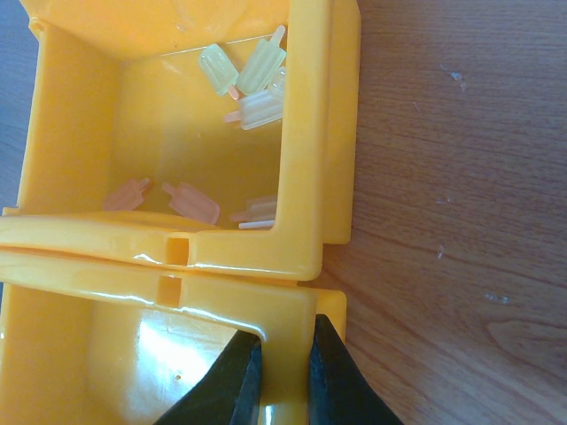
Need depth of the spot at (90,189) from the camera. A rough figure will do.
19 cm
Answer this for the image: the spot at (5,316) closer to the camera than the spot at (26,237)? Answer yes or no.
No
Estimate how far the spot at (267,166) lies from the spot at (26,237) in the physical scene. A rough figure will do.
10 cm
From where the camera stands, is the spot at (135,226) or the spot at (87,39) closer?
The spot at (135,226)
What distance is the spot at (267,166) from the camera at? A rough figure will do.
16 cm
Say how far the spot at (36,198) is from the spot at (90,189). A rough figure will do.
3 cm
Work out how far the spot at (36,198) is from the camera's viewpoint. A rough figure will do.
17 cm
